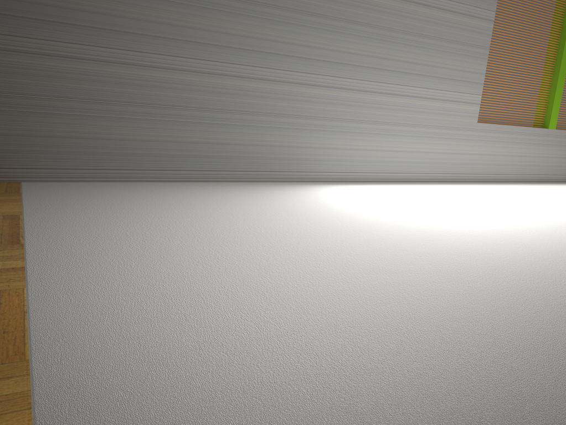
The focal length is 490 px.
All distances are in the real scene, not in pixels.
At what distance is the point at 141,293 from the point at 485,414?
120cm

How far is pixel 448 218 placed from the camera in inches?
141

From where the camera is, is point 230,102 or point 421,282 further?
point 230,102

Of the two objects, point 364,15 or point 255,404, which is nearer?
point 255,404

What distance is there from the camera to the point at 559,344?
1.79 meters

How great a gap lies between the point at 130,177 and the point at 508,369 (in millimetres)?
2892

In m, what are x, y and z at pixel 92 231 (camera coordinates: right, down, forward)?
(-0.96, 0.09, 2.48)

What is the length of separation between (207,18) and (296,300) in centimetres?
255

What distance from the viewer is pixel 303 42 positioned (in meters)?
4.05

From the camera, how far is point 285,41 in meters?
3.97

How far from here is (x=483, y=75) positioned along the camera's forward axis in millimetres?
5139

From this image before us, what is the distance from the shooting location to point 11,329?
151 cm

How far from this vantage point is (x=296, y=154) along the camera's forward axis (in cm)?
430

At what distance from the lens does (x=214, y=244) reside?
248cm

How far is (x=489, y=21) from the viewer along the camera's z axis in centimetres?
499

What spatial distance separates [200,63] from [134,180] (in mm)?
1022

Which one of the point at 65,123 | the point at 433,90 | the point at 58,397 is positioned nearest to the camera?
the point at 58,397

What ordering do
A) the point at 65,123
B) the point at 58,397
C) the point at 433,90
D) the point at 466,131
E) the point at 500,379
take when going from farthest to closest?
the point at 466,131 > the point at 433,90 > the point at 65,123 > the point at 500,379 > the point at 58,397

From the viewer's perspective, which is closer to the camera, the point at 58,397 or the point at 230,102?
the point at 58,397

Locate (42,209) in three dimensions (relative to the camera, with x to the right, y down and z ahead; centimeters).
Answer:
(-135, -2, 277)

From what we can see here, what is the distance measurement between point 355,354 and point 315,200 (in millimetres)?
2193

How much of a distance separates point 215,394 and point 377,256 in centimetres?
144

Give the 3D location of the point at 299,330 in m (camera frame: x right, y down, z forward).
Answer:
(0.06, 0.40, 1.70)
